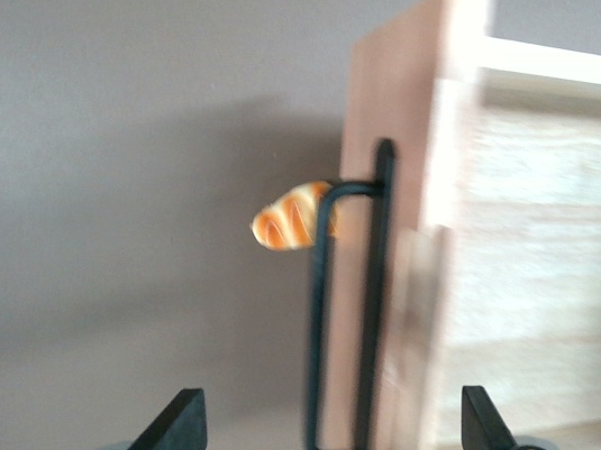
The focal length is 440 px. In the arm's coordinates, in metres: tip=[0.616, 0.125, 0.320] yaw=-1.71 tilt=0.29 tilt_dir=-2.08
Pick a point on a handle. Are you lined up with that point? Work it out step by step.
Handle: at (318, 318)
Where the gripper would land: (268, 211)
Offset right in the image: about 0.007 m
Offset up in the image: about -0.008 m
Image right, in the arm's axes = (cos(yaw), sin(yaw)) = (cos(-1.71), sin(-1.71)) = (-0.139, -0.990)
Image up, in the arm's axes = (-sin(yaw), cos(yaw)) = (0.990, -0.139)
Move = offset right * image right + offset up * image up = 0.007 * (-0.139, -0.990) + (-0.008) * (0.990, -0.139) = (-0.009, -0.006) m
New position = tip + move = (0.616, 0.125) + (-0.009, -0.006) = (0.607, 0.119) m
Distance to move = sqrt((-0.009)^2 + (-0.006)^2) = 0.011 m
Lined up (within 0.02 m)? 0.011 < 0.02, so yes
